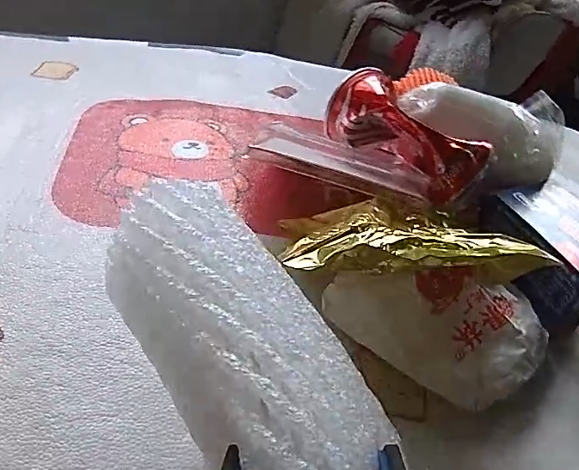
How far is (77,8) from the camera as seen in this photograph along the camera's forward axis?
3.393 feet

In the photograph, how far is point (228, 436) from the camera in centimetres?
11.1

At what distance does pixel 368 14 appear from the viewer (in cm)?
113.2

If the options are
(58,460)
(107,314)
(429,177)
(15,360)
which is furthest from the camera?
(429,177)

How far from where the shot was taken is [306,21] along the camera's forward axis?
1248mm

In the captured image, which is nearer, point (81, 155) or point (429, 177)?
point (429, 177)

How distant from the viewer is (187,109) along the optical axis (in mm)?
431

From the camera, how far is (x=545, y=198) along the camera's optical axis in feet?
1.031

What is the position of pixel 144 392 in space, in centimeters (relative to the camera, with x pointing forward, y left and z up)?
(21.3, 6.3, -6.6)

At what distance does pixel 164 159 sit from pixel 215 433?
0.905 feet

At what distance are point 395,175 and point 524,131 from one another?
0.110 meters

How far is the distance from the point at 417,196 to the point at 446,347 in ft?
0.260

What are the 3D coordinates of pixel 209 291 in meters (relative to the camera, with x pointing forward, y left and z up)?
(0.128, 0.020, -0.014)

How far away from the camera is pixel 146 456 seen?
189mm

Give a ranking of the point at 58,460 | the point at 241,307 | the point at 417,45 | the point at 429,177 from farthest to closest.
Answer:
the point at 417,45, the point at 429,177, the point at 58,460, the point at 241,307

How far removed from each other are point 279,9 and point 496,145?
1.155 meters

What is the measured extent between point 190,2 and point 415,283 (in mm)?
1146

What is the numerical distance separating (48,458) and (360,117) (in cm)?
24.1

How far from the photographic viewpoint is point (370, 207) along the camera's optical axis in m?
0.256

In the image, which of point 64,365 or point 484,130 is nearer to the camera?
point 64,365

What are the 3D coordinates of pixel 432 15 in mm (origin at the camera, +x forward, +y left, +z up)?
(1084, -308, 502)

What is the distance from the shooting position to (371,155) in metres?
0.299
